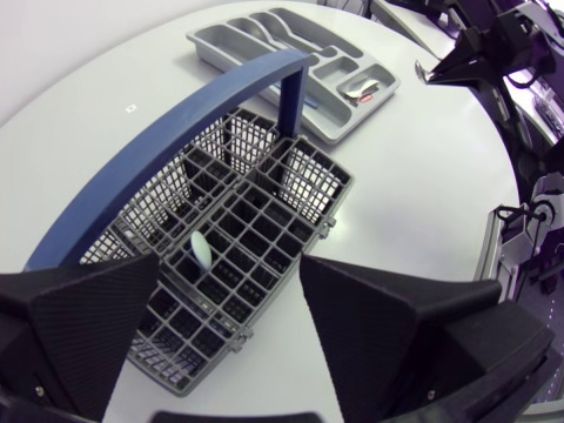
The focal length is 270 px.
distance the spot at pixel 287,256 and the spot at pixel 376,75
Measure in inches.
approx. 19.2 inches
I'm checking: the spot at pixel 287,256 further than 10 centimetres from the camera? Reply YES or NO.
YES
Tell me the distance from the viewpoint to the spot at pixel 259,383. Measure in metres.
approx. 0.241 metres
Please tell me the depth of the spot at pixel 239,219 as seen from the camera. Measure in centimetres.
approx. 19.3 centimetres
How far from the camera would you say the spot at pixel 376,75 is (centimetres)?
approx. 49.4 centimetres
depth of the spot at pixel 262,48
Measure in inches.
approx. 16.7 inches
